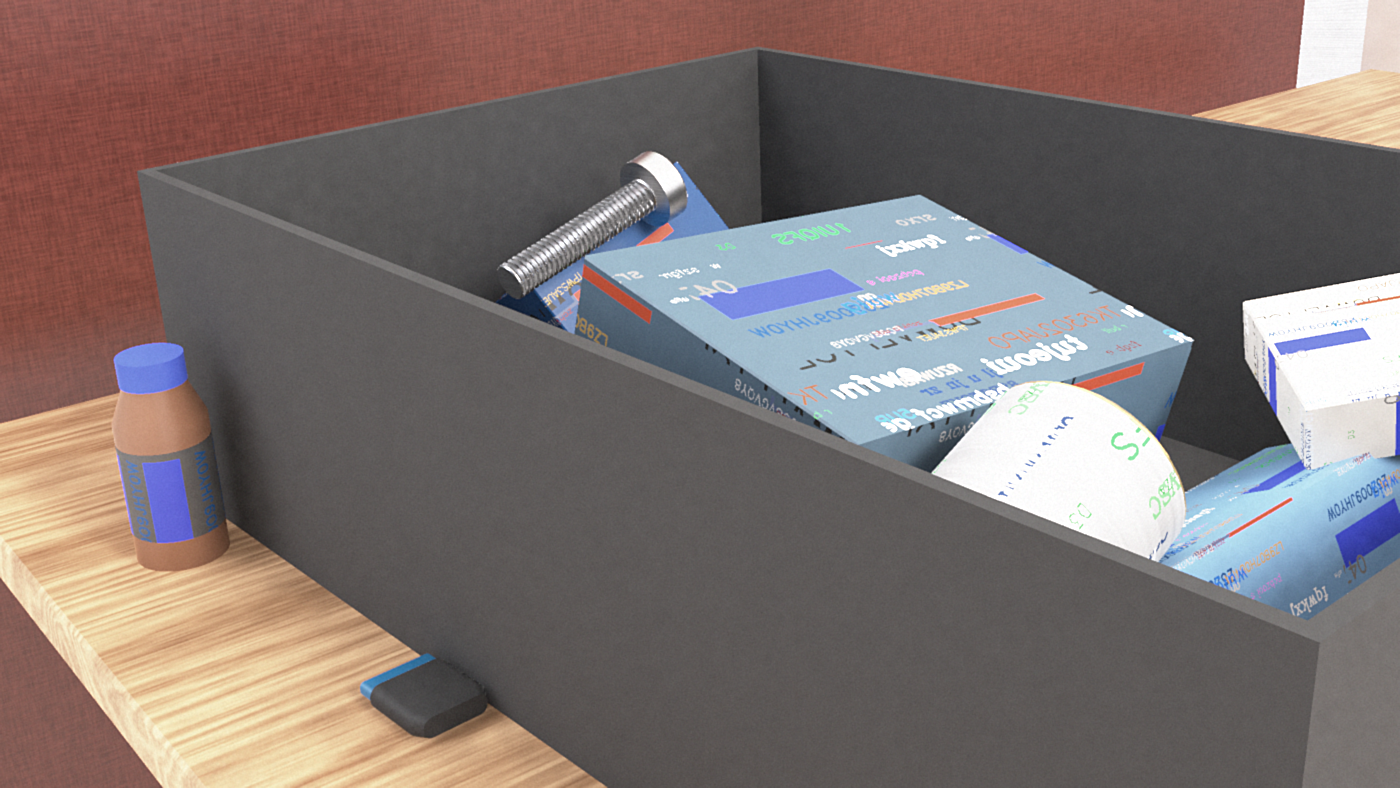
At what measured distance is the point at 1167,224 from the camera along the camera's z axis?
80.0 centimetres

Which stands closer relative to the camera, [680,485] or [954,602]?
[954,602]

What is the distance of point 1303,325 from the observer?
62.1cm

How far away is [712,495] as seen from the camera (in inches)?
18.97

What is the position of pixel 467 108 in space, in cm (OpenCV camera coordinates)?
(-12.5, -15.3, 86.3)

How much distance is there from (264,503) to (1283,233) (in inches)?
19.41

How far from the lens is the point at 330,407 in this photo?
26.32 inches

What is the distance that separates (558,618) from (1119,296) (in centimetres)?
39.6

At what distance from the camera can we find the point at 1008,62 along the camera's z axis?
1.491m

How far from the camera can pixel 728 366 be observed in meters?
0.568

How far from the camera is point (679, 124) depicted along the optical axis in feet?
3.162

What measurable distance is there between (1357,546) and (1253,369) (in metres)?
0.099

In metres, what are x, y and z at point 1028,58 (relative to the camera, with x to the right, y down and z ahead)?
(0.307, -0.314, 1.506)

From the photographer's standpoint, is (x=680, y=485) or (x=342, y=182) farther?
(x=342, y=182)

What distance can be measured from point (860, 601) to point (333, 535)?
1.084ft

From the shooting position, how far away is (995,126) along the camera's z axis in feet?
2.838

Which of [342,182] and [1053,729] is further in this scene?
[342,182]
